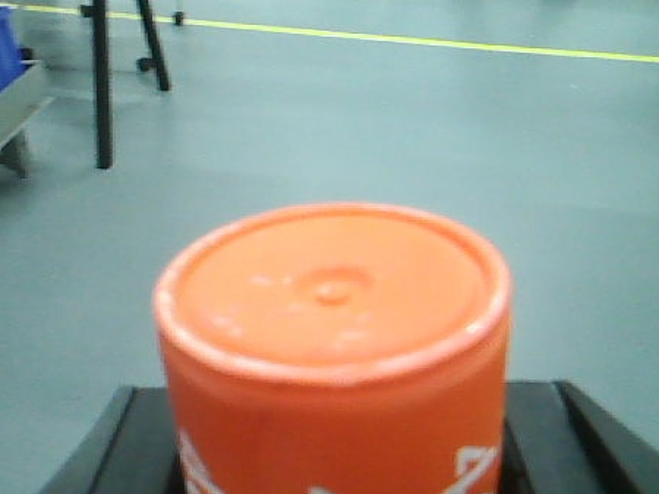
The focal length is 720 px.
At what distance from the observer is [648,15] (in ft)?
10.642

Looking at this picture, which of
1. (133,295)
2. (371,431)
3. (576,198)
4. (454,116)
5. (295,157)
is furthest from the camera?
(454,116)

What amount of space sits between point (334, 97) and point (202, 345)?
8.197 feet

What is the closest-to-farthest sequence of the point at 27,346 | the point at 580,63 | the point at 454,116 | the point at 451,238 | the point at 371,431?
the point at 371,431
the point at 451,238
the point at 27,346
the point at 454,116
the point at 580,63

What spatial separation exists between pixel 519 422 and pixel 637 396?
4.884ft

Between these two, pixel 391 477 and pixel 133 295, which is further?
pixel 133 295

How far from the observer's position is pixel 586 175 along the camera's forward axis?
2122 mm

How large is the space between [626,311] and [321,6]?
2.172 metres

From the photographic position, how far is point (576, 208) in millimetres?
1981

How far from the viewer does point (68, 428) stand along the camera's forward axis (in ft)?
4.480

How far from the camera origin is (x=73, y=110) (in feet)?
7.929

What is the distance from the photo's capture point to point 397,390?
77mm

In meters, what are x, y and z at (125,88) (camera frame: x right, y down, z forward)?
(-0.720, -0.560, 2.554)

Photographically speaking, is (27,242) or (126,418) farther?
(27,242)

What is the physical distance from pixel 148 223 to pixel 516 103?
4.443ft

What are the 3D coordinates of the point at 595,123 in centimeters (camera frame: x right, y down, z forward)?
(88.1, -40.9, 238.7)

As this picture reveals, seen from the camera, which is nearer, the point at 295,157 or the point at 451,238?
the point at 451,238

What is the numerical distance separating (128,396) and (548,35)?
3.200 m

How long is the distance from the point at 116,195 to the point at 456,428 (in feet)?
6.635

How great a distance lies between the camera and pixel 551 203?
199.9cm

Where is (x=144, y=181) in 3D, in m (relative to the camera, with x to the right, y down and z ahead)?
(-0.529, -0.190, 2.070)

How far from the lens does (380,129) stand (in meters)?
2.339

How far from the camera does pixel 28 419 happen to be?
1383 mm
